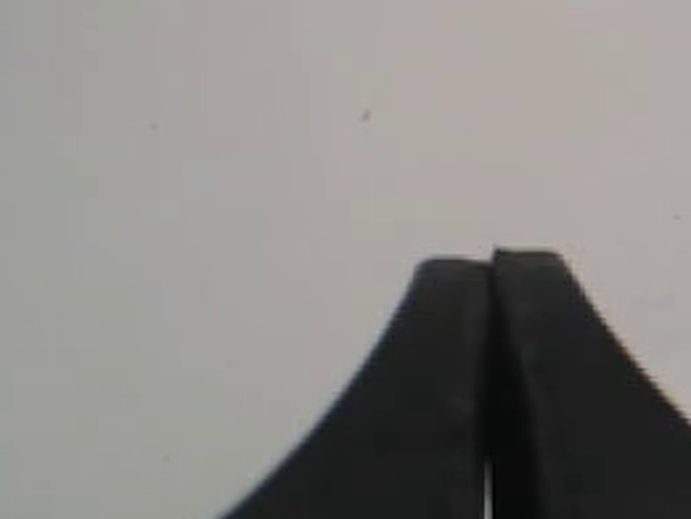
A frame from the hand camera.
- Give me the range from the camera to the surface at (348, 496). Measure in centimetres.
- 7.9 cm
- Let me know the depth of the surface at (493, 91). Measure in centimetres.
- 38.7 cm
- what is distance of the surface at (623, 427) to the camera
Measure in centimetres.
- 8.7 cm
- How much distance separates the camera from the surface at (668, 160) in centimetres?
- 33.7 cm
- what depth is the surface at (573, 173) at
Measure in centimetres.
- 35.2 cm
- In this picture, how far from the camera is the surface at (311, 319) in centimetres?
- 36.8 cm
